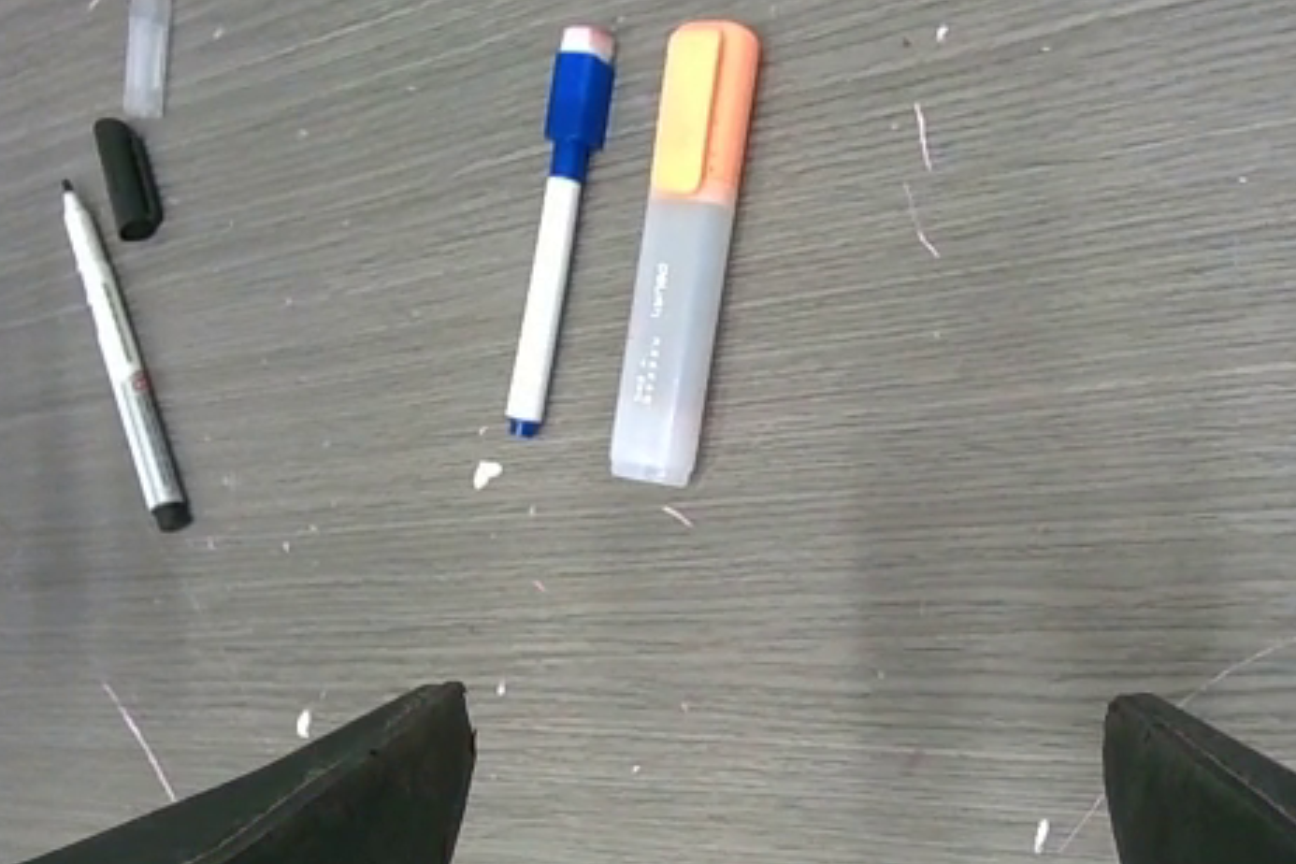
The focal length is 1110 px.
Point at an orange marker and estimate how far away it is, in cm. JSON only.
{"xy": [711, 65], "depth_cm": 27.1}
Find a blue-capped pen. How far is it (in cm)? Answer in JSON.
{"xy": [584, 51], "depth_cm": 29.1}
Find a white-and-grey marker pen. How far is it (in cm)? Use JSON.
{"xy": [136, 408], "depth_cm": 36.9}
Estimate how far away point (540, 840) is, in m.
0.32
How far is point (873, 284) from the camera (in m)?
0.27
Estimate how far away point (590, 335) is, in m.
0.31
